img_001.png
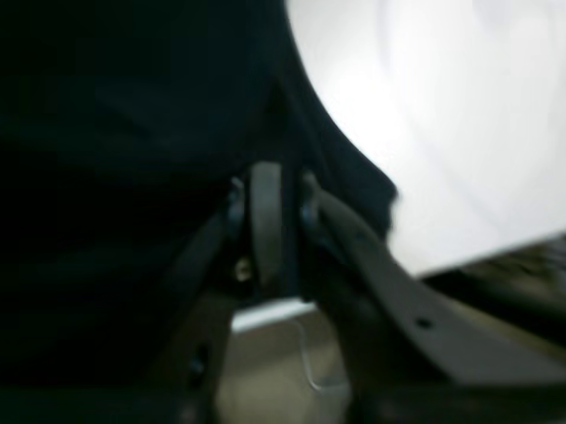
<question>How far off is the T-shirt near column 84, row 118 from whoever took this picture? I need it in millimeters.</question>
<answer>114</answer>
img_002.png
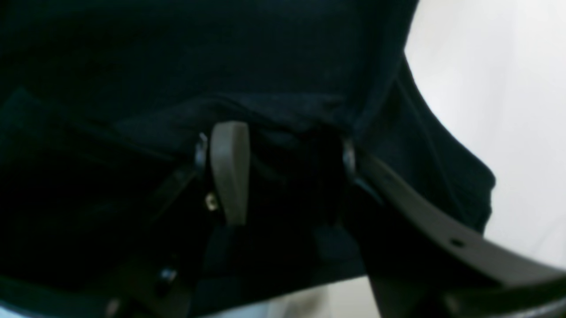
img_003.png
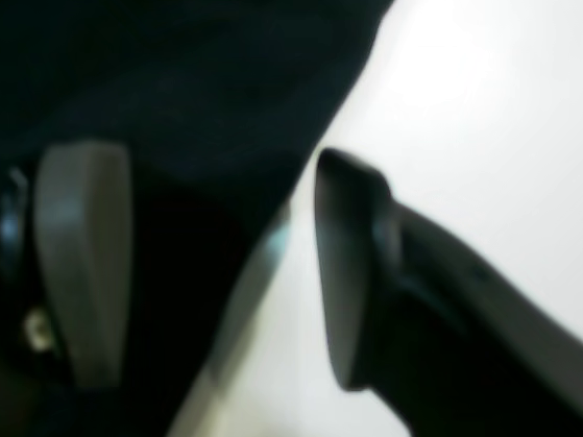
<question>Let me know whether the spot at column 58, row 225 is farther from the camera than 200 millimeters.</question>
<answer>Nope</answer>
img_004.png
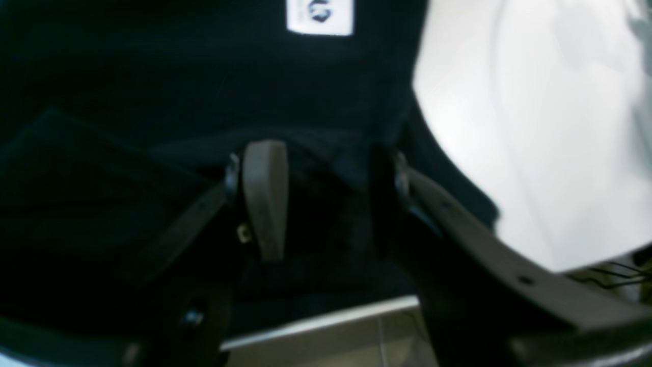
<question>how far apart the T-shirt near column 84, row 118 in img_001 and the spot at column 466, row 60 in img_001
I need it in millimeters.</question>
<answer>183</answer>
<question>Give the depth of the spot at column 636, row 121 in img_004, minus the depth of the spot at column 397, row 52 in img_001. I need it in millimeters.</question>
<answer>30</answer>
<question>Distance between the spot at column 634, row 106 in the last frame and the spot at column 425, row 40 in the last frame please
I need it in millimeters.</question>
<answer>160</answer>
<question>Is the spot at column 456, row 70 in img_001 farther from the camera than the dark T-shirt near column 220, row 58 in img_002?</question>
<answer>Yep</answer>
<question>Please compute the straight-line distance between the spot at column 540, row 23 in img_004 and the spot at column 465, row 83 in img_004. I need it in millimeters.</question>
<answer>70</answer>
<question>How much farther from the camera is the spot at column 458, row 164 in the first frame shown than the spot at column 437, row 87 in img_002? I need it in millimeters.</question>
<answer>38</answer>
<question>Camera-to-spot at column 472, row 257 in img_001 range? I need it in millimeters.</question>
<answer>180</answer>
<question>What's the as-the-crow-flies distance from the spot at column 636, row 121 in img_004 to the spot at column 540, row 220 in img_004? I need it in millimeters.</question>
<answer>105</answer>
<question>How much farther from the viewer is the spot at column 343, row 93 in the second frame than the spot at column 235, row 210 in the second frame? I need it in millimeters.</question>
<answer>25</answer>
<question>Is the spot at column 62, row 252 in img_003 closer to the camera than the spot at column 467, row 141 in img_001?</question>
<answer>Yep</answer>
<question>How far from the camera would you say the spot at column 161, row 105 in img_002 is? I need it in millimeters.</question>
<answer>104</answer>
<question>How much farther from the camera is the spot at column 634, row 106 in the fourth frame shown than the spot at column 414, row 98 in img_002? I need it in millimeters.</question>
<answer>69</answer>
